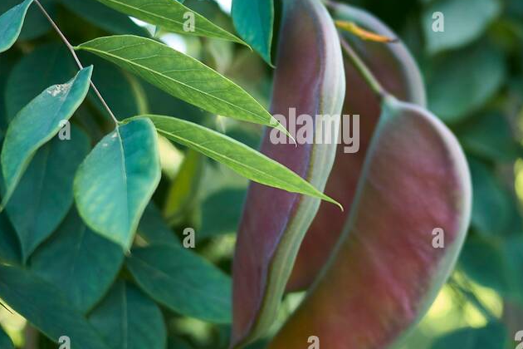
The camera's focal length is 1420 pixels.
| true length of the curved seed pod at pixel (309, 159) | 11.2cm |
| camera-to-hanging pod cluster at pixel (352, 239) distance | 49.2cm |
